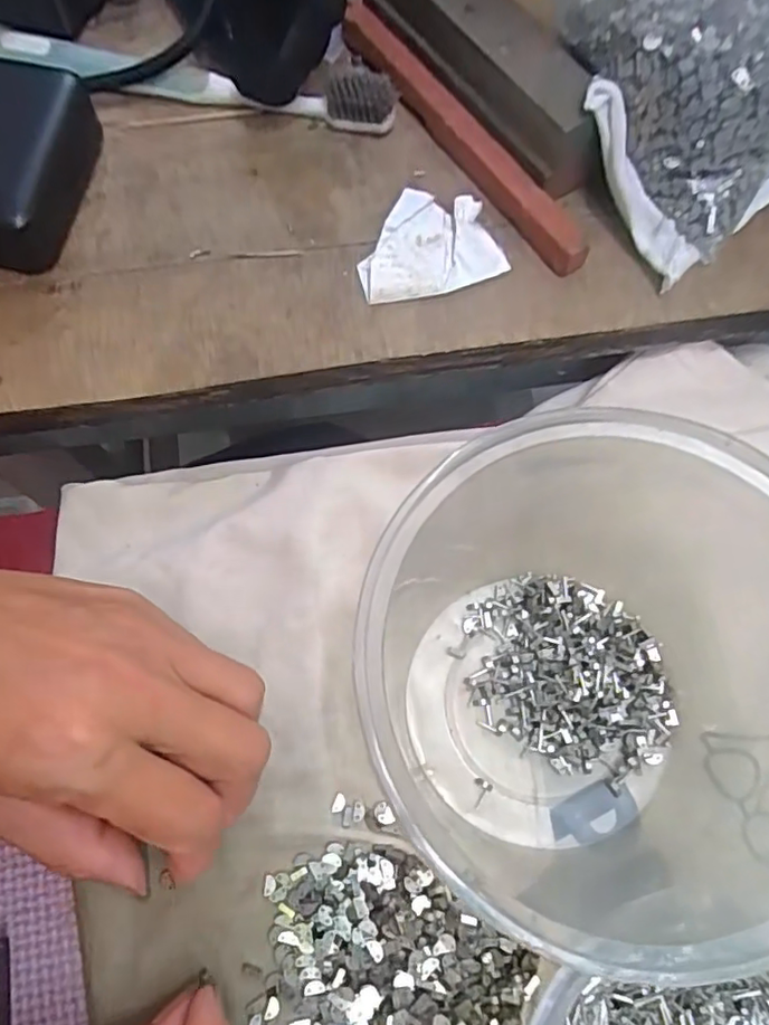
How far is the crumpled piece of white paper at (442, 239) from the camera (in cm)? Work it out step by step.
Edges: (356, 267), (511, 266)
Actual size ~ 5.8 cm
Size in pixels = sqrt((511 - 356)**2 + (267 - 266)**2) = 155 px
Focal length ~ 650 px
Distance = focal length * actual size / size in pixels = 650 * 5.8 / 155 = 24.3 cm
